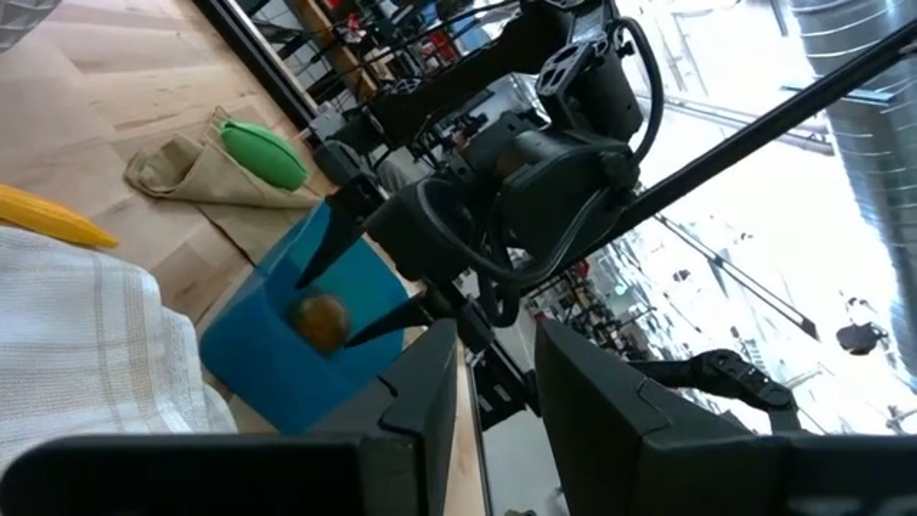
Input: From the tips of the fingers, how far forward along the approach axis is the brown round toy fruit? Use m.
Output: approximately 0.196 m
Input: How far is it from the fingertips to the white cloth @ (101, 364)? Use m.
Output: approximately 0.195 m
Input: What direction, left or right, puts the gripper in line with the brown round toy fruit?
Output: left
